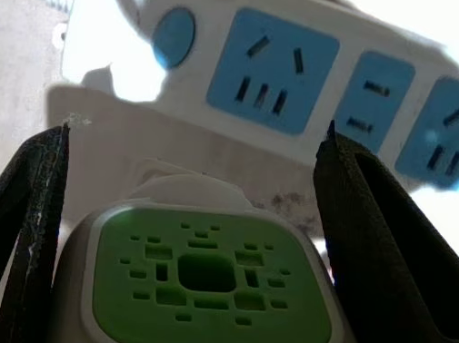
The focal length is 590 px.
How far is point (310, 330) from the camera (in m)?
0.081
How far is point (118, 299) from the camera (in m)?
0.083
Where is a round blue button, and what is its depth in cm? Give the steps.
Position in the image: (173, 38)
Opposite edges: (162, 66), (185, 8)
Size in the image = √((185 − 162)² + (66 − 8)²) = 62 px
Real size ≈ 2.1 cm
Distance = focal length × real size ÷ size in the image = 590 × 2.1 ÷ 62 = 20.0 cm
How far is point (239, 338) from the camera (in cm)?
7.9
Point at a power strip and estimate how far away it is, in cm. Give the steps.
Position in the image: (245, 56)
Opposite edges: (295, 158), (347, 10)
Size in the image = √((347 − 295)² + (158 − 10)²) = 157 px
Real size ≈ 5.2 cm
Distance = focal length × real size ÷ size in the image = 590 × 5.2 ÷ 157 = 19.5 cm
